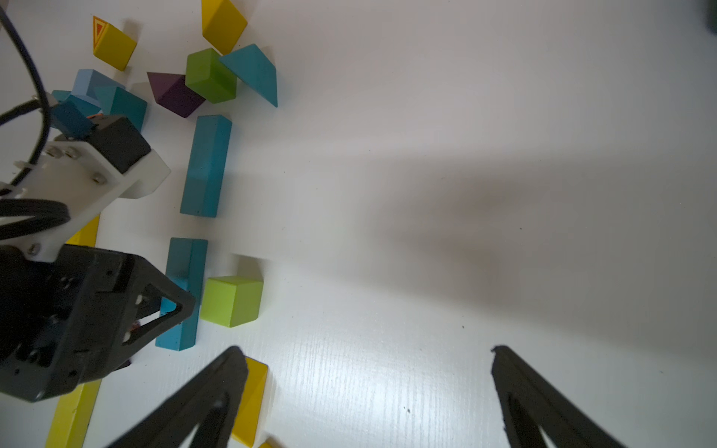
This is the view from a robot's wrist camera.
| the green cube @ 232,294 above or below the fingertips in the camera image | above |
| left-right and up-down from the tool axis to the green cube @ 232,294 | 0.096 m to the left, 0.041 m down |
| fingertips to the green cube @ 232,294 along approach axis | 0.080 m |
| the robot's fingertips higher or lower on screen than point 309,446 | higher |
